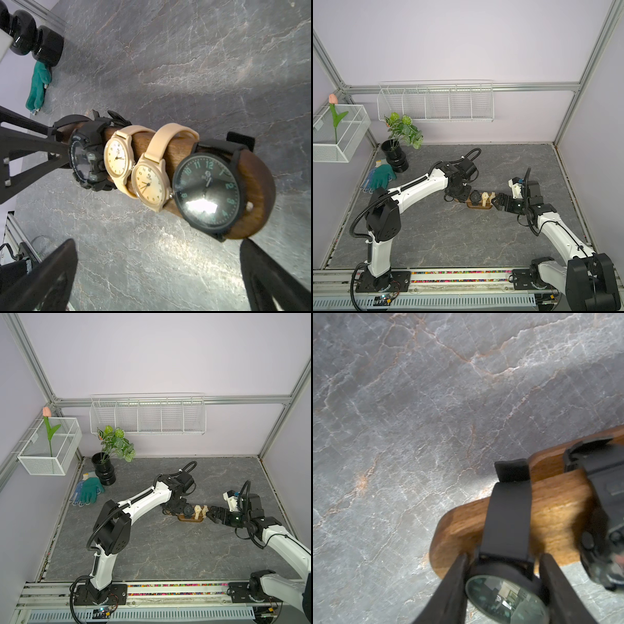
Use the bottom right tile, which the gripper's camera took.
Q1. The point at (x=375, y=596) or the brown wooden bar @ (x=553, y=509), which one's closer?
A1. brown wooden bar @ (x=553, y=509)

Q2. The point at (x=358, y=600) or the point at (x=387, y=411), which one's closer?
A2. point at (x=387, y=411)

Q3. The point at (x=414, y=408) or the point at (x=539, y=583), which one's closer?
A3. point at (x=539, y=583)

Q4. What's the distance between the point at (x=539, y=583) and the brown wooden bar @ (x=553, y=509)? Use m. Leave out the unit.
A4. 0.031

